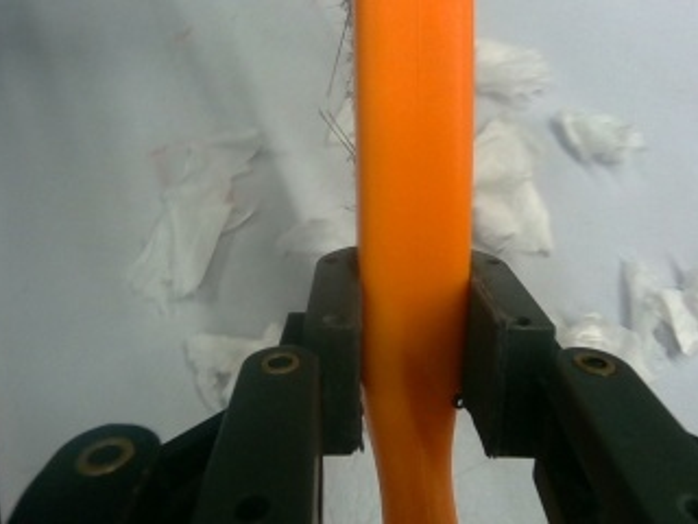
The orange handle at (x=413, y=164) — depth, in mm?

The distance from the camera to the orange handle at (x=413, y=164) is 85 mm.

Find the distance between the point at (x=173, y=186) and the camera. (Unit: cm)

The distance from the camera to the point at (x=173, y=186) is 22.9 cm.

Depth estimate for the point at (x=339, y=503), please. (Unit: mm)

The range from the camera to the point at (x=339, y=503) is 184 mm.

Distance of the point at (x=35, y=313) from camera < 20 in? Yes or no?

Yes

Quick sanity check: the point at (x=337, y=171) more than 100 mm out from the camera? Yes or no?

Yes

